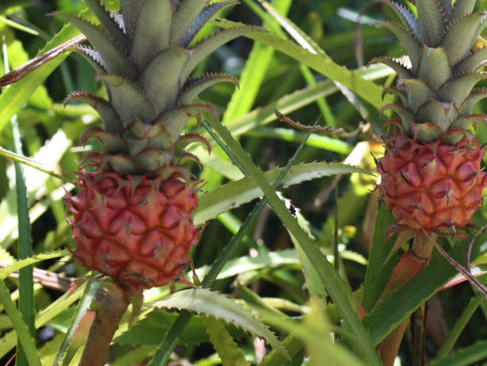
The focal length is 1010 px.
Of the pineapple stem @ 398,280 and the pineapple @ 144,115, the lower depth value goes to the pineapple.
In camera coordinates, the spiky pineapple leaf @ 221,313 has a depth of twenty-one inches.
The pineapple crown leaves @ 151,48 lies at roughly twenty inches from the camera.
